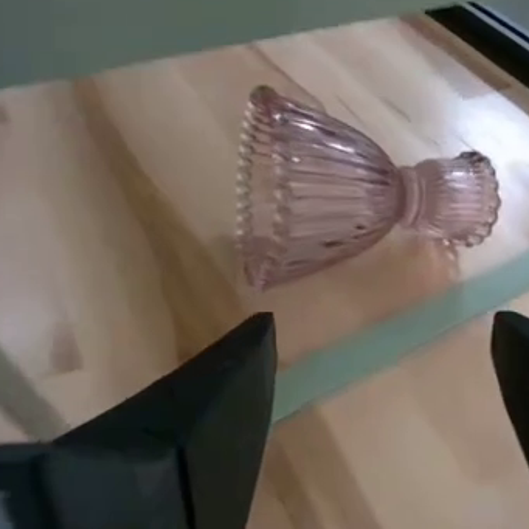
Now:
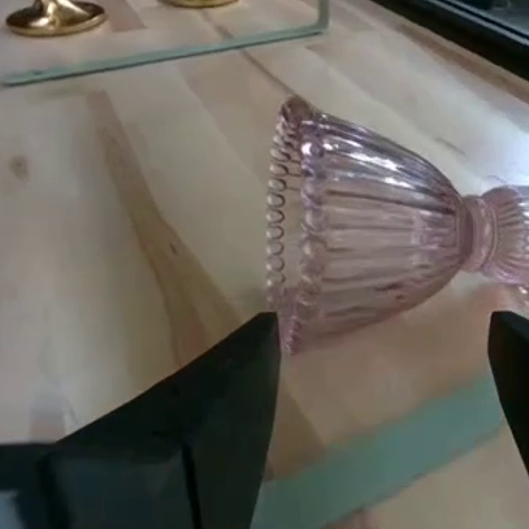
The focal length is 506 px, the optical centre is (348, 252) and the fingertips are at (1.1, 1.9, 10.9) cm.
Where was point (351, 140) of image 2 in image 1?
[312, 127]
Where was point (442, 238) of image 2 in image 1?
[380, 204]
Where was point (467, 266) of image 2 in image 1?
[401, 223]
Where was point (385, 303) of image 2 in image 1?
[335, 254]
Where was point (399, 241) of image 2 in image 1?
[346, 207]
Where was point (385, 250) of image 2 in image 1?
[336, 215]
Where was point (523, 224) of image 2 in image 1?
[446, 192]
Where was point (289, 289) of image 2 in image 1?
[256, 238]
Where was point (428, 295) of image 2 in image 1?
[369, 246]
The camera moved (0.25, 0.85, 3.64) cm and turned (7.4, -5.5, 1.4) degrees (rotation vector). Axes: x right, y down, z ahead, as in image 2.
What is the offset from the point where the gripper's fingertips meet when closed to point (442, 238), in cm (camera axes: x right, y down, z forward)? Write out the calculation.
Match in image 1: (380, 204)
Lens distortion: small
Corrected for the turn = (380, 204) rotated by (-7.4, 5.5, -1.4) degrees = (429, 268)
Disparity in y = 268 − 238 = 30 px
Pixels from centre = 268 − 252 = 16 px
Depth = (focal length × move down − pixels from centre × move ahead) / disparity = (506 × 0.85 − 16 × 3.64) / 30 = (430.1 − 58.24) / 30 = 371.86 / 30 = 12.4 cm
Right of the camera = (x − centre x) × depth / focal length = (442 − 348) × 12.4 / 506 = 2.3 cm
Down from the camera = (y − centre y) × depth / focal length = (238 − 252) × 12.4 / 506 = -0.3 cm
From the fingertips = (right, down, depth) − fingertips = (2.3, -0.3, 12.4) − (1.1, 1.9, 10.9) = (1.2, -2.2, 1.5) cm
Between the fingers? no
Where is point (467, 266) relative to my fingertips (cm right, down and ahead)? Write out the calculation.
Match in image 1: (401, 223)
Lens distortion: small
Corrected for the turn = (401, 223) rotated by (-7.4, 5.5, -1.4) degrees = (451, 287)
Disparity in y = 287 − 266 = 21 px
Pixels from centre = 287 − 252 = 35 px
Depth = (focal length × move down − pixels from centre × move ahead) / disparity = (506 × 0.85 − 35 × 3.64) / 21 = (430.1 − 127.4) / 21 = 302.7 / 21 = 14.4 cm
Right of the camera = (x − centre x) × depth / focal length = (467 − 348) × 14.4 / 506 = 3.4 cm
Down from the camera = (y − centre y) × depth / focal length = (266 − 252) × 14.4 / 506 = 0.4 cm
From the fingertips = (right, down, depth) − fingertips = (3.4, 0.4, 14.4) − (1.1, 1.9, 10.9) = (2.3, -1.5, 3.5) cm
Between the fingers? no
